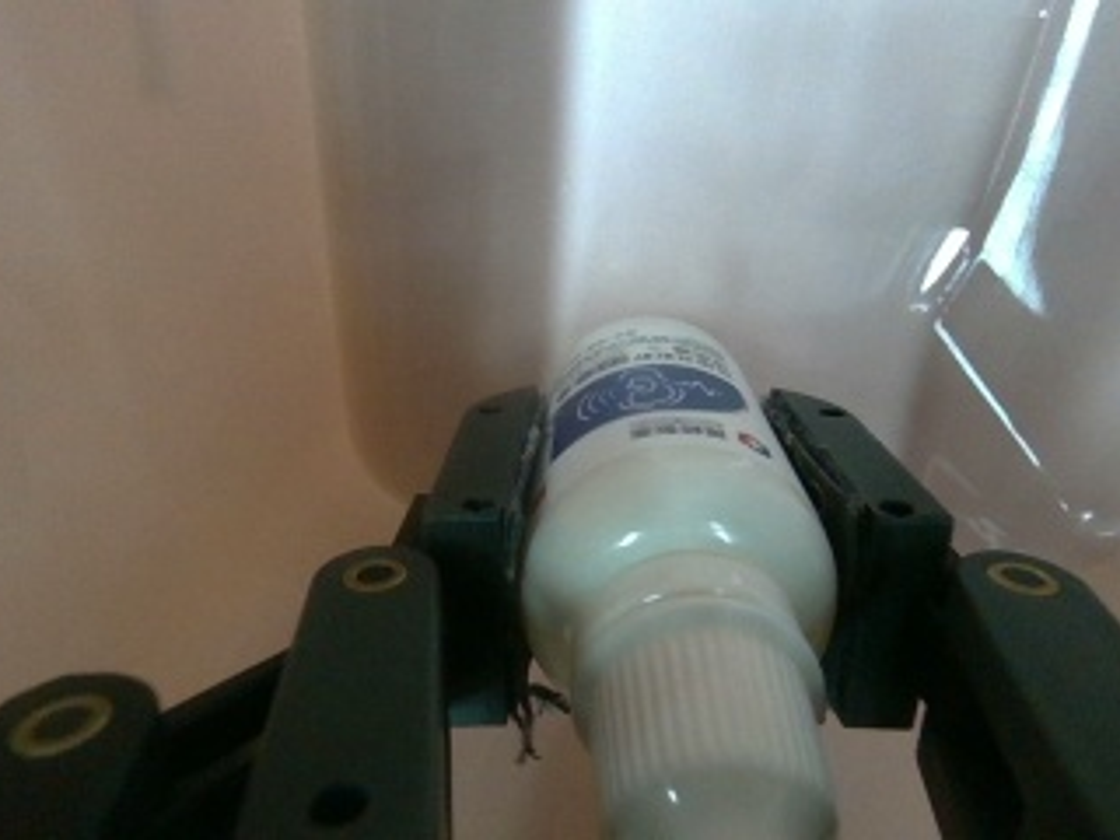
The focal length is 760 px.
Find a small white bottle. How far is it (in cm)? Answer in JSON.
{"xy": [670, 565], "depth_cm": 6.9}
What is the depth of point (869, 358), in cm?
12.0
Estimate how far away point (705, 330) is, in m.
0.11
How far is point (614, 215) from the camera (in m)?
0.11
